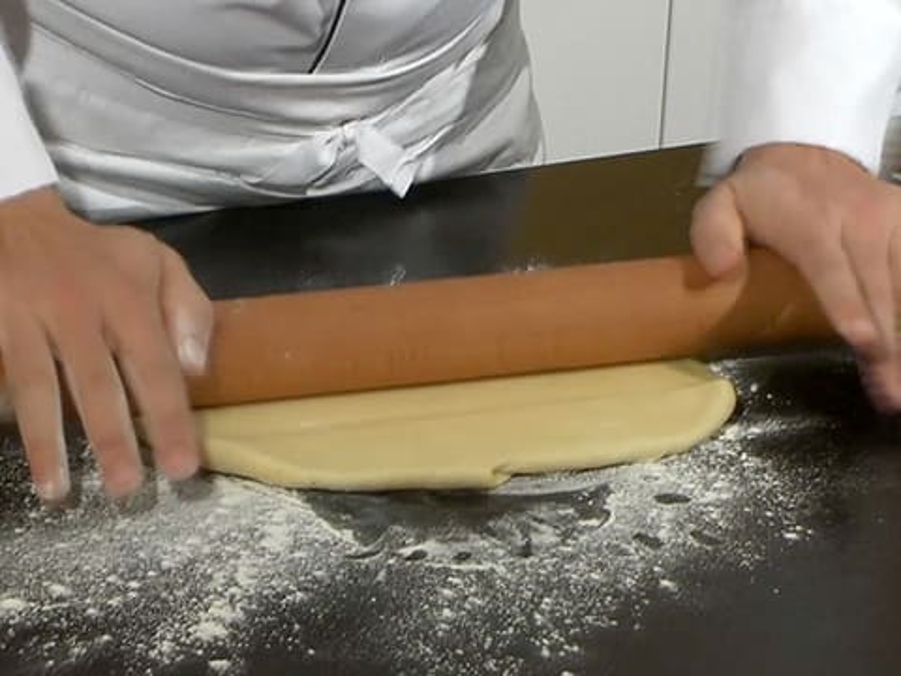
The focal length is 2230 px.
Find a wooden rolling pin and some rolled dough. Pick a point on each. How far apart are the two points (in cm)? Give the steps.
Wooden rolling pin: at (502, 329), depth ≈ 101.3 cm
Rolled dough: at (468, 429), depth ≈ 99.6 cm
Difference across the image ≈ 4.7 cm
Depth difference = 101.3 - 99.6 = 1.7 cm
Straight-line distance = √(difference across the image² + depth difference²) = √(4.7² + 1.7²) = 5.0 cm
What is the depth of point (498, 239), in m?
1.158
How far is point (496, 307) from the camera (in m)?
1.018
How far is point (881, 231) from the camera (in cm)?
101.9
